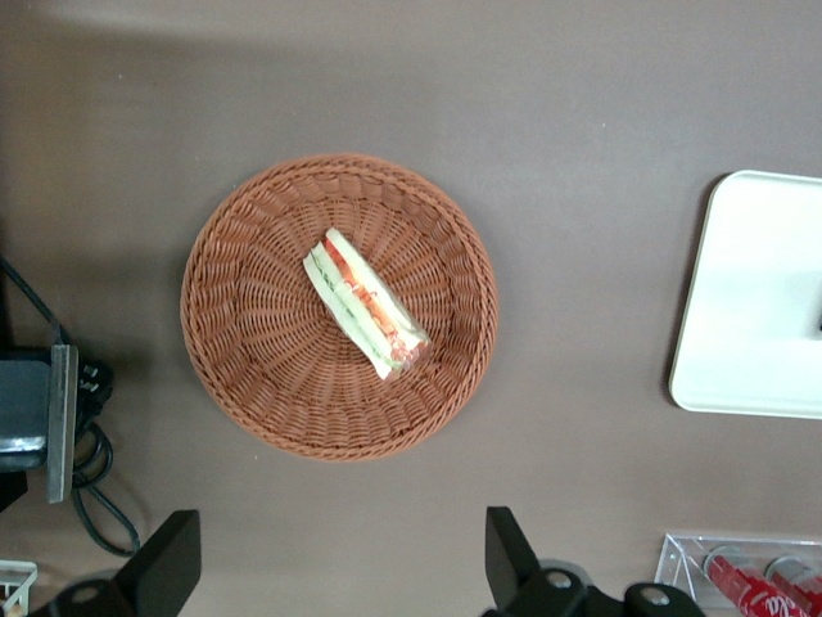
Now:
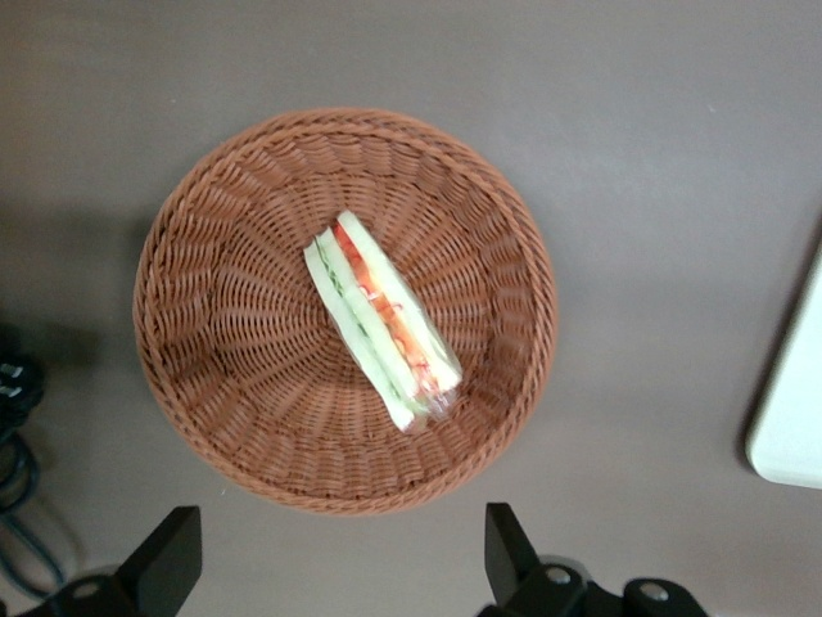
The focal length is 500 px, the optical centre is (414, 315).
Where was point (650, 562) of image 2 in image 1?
[601, 490]
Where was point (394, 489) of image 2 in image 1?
[388, 437]
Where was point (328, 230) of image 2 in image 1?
[319, 244]
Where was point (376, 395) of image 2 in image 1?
[368, 366]
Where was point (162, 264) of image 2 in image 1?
[199, 279]
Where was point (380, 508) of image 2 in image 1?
[378, 452]
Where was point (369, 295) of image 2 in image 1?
[352, 287]
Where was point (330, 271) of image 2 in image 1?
[323, 274]
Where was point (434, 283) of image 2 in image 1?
[404, 276]
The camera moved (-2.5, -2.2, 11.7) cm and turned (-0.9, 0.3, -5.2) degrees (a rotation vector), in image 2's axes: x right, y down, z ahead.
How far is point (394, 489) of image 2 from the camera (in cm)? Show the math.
Match in image 1: (388, 437)
Lens distortion: small
Without the rotation = (388, 437) rotated by (0.9, -0.3, 5.2) degrees = (375, 426)
Parallax in y = 426 − 489 = -63 px
Pixels from centre = 426 − 315 = 111 px
Depth = (focal length × move down − pixels from centre × move ahead) / parallax = (500 × (-2.2) − 111 × 11.7) / (-63) = (-1100 − 1298.7) / (-63) = -2398.7 / (-63) = 38.1 cm
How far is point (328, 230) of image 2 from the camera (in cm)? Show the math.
Match in image 1: (319, 244)
Lens distortion: small
Without the rotation = (319, 244) rotated by (0.9, -0.3, 5.2) degrees = (323, 227)
Parallax in x = 323 − 328 = -5 px, too small to triangulate
Depth ≈ 35.2 cm
